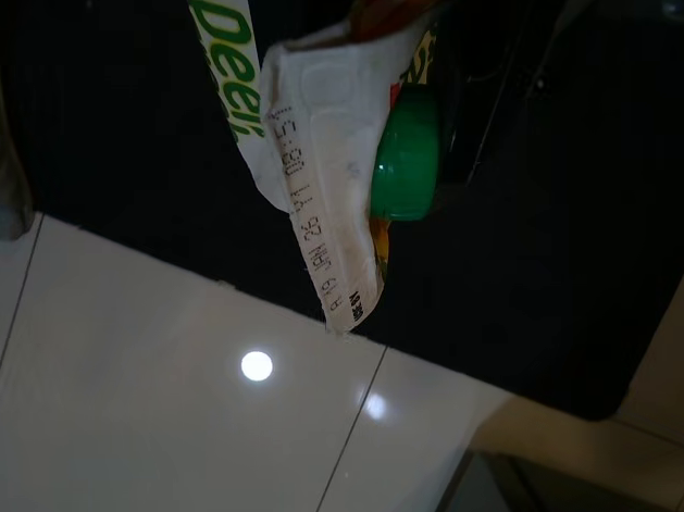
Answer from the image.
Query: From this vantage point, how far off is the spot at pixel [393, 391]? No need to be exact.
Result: 73 cm
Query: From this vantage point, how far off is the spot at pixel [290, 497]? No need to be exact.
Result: 74 cm
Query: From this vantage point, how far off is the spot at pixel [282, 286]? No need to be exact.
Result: 69 cm
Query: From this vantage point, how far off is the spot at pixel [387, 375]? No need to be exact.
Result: 72 cm
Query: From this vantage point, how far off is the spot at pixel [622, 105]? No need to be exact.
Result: 66 cm
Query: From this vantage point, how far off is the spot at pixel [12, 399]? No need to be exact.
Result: 70 cm
